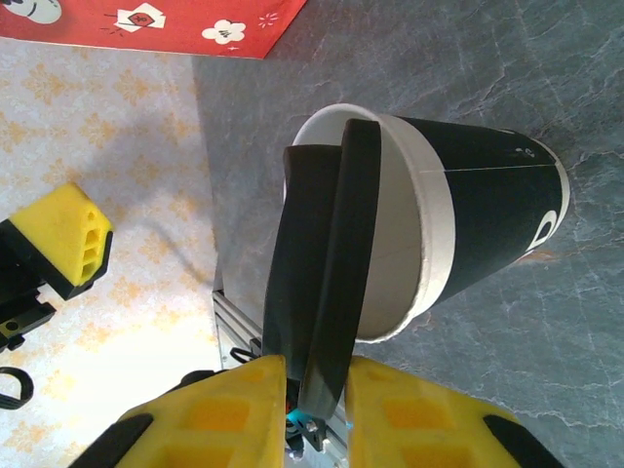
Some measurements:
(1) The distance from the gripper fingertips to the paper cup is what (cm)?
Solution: It's 7.2 centimetres.
